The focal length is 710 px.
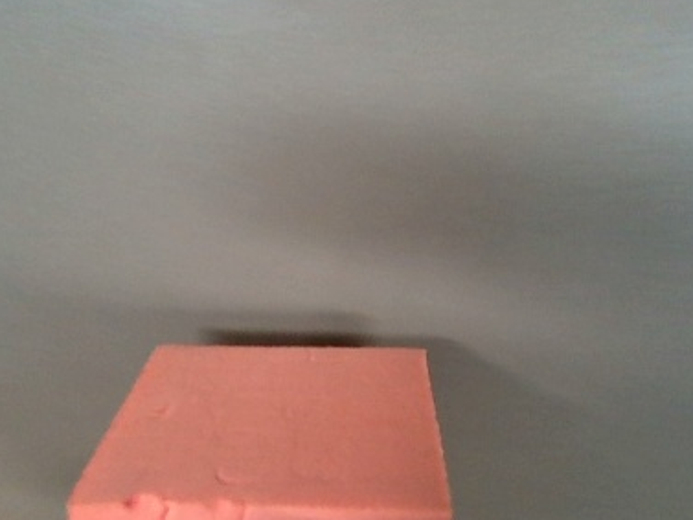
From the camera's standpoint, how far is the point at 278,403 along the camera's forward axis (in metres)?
0.136

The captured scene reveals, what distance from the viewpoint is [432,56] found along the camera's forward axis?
165mm

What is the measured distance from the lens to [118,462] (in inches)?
4.66

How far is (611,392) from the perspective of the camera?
187mm

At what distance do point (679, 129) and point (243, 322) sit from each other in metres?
0.115

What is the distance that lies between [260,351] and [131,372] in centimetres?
5.2

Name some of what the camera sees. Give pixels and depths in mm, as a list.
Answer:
- orange block (261, 467): 116 mm

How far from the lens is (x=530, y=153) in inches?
6.70

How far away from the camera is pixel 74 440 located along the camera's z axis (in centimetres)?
19.6

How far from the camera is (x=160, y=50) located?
0.166m

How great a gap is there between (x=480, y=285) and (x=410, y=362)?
3.8 centimetres

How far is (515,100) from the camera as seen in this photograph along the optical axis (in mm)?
167

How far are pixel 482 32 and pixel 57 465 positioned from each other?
16.2 centimetres

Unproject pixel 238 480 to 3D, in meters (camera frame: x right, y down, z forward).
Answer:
(-0.017, 0.035, 0.113)

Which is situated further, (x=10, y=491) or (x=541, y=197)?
(x=10, y=491)

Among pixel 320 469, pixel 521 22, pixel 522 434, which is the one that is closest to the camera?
pixel 320 469

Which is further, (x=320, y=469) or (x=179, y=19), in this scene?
(x=179, y=19)

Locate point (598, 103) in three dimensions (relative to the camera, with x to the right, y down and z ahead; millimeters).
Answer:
(58, -36, 167)
